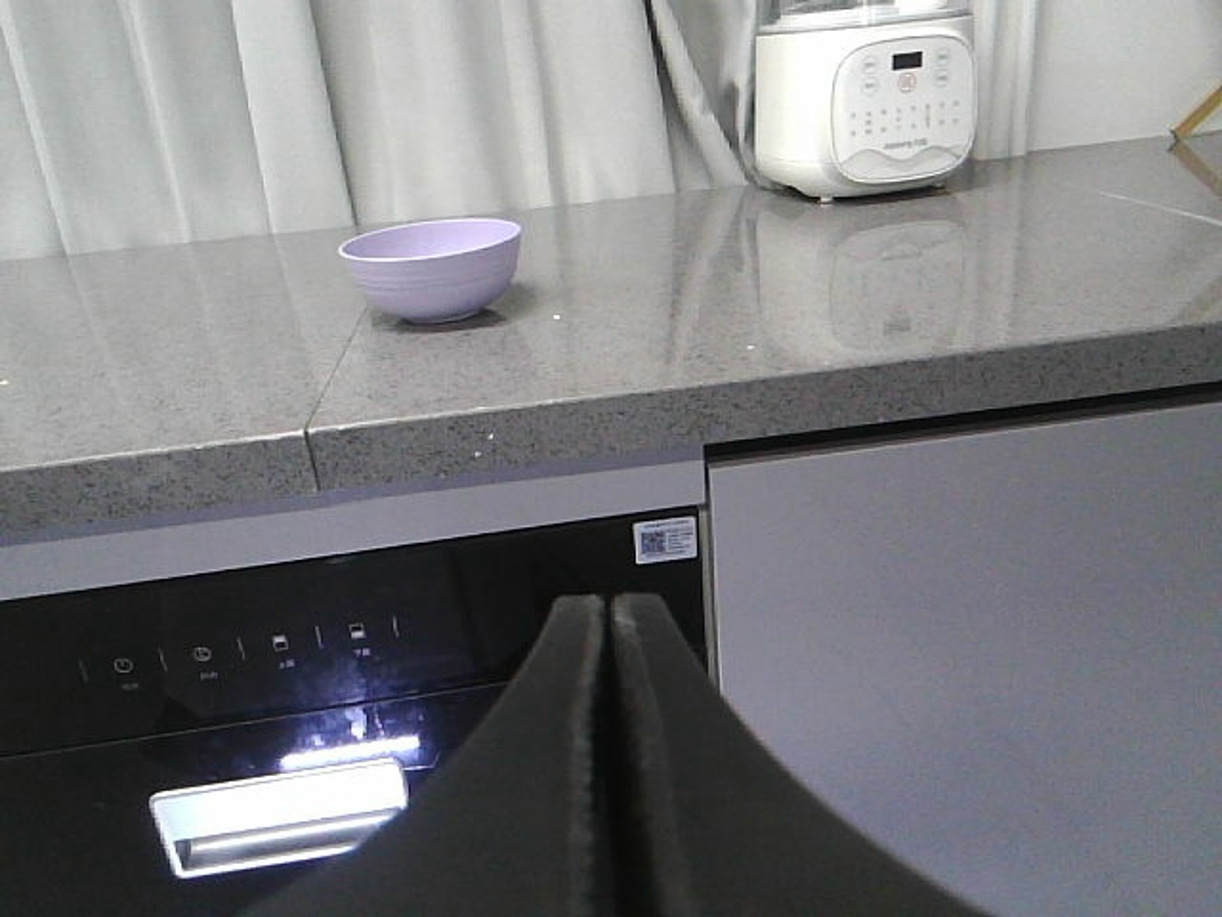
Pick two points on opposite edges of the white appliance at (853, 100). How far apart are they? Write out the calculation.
Real size ~ 22.0 cm
Edges: (757, 100), (974, 100)
Size in pixels = 974 - 757 = 217 px
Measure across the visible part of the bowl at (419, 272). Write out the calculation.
Real size ~ 11.5 cm
Edges: (355, 281), (516, 261)
Size in pixels = sqrt((516 - 355)**2 + (281 - 261)**2) = 162 px
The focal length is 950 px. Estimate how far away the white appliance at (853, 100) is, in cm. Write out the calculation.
Depth = focal length * real size / size in pixels = 950 * 22.0 / 217 = 96.3 cm
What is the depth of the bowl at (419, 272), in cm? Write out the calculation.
Depth = focal length * real size / size in pixels = 950 * 11.5 / 162 = 67.4 cm
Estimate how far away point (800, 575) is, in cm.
62.1
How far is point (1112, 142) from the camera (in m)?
1.18
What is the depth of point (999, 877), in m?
0.76
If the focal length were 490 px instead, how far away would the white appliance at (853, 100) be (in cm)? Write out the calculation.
Depth = focal length * real size / size in pixels = 490 * 22.0 / 217 = 49.7 cm
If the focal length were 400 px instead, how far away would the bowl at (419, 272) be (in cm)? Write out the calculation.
Depth = focal length * real size / size in pixels = 400 * 11.5 / 162 = 28.4 cm
